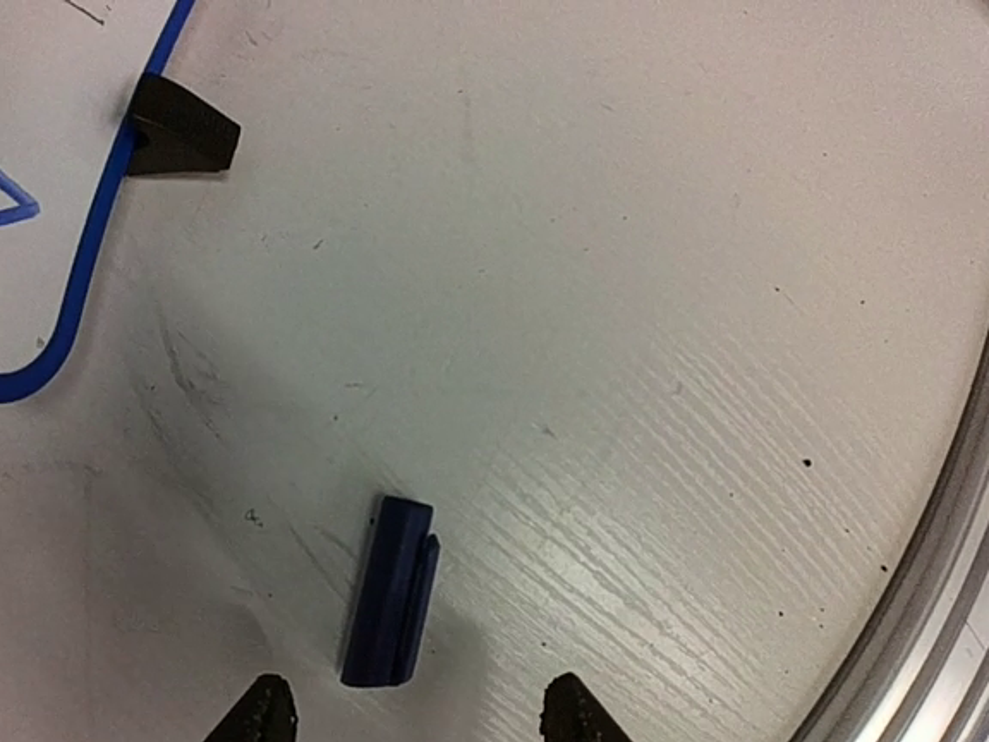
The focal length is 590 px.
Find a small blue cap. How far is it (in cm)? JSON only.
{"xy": [392, 593], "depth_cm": 11.5}
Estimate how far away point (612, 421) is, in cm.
13.2
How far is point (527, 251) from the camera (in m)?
0.139
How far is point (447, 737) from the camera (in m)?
0.118
